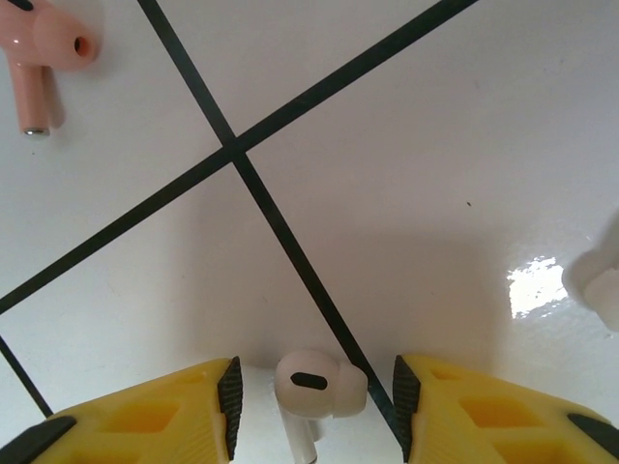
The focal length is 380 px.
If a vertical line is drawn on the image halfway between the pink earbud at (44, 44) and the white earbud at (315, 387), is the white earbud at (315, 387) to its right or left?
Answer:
right
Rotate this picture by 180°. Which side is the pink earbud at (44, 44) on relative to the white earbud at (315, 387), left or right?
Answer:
right
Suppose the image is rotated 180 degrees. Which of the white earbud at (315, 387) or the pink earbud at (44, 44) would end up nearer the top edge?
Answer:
the white earbud
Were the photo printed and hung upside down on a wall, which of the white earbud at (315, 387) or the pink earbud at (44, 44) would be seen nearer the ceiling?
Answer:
the white earbud
